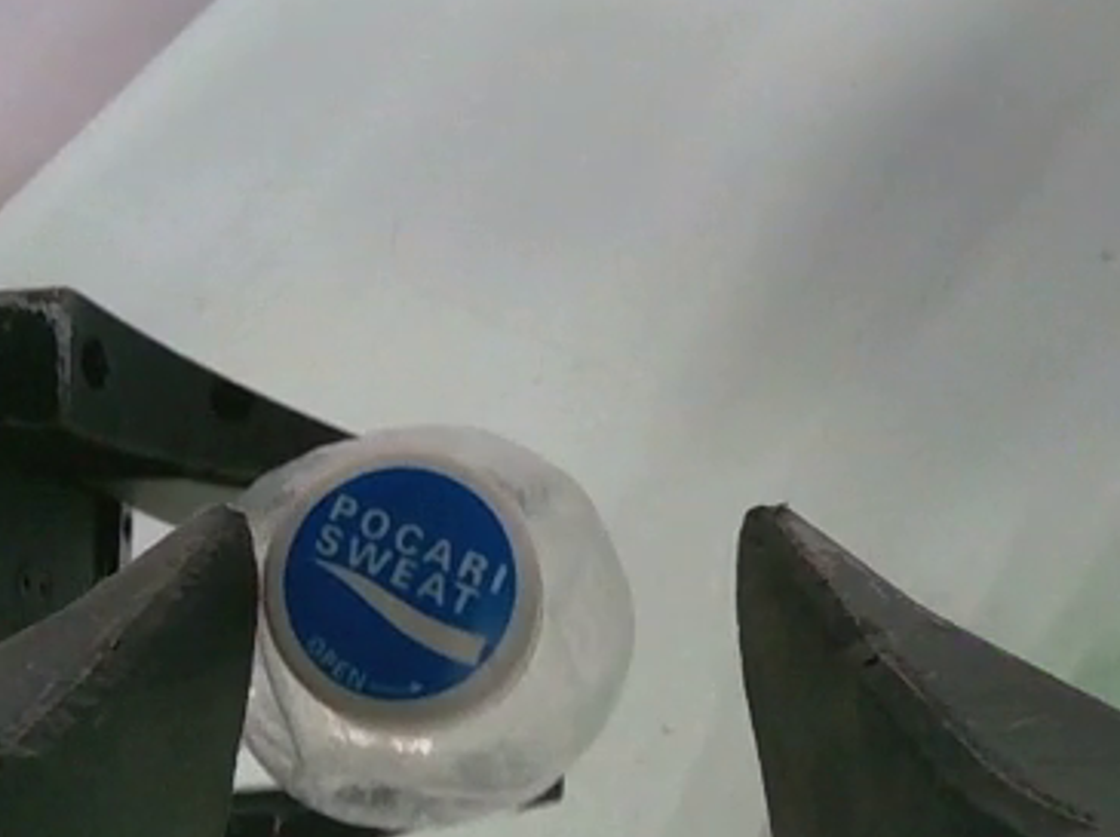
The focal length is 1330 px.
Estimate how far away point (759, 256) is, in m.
0.569
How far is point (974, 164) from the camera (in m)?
0.561
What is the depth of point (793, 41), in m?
0.631
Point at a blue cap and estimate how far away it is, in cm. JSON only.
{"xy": [403, 577], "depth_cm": 13.5}
